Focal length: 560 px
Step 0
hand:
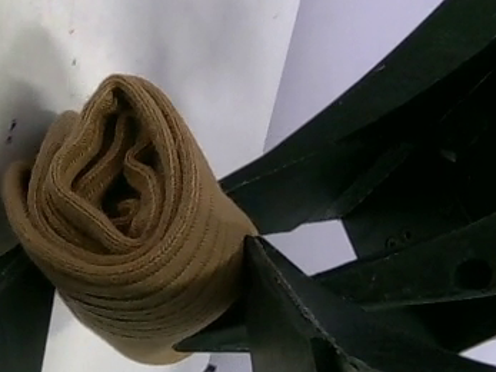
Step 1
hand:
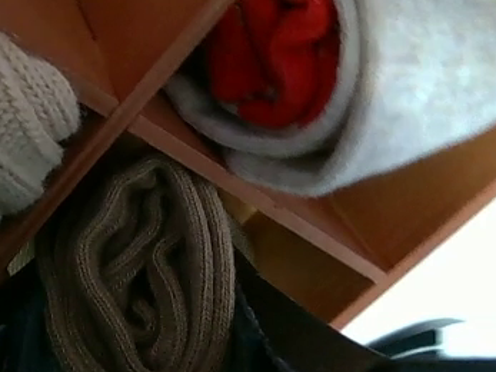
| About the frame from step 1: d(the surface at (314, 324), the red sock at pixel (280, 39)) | 4.4 cm |
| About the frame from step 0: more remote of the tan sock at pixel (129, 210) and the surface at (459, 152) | the surface at (459, 152) |
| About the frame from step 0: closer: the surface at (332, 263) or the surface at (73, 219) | the surface at (73, 219) |
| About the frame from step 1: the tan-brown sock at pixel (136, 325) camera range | 10.3 cm |
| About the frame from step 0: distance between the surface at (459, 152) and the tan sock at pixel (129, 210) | 10.3 cm |
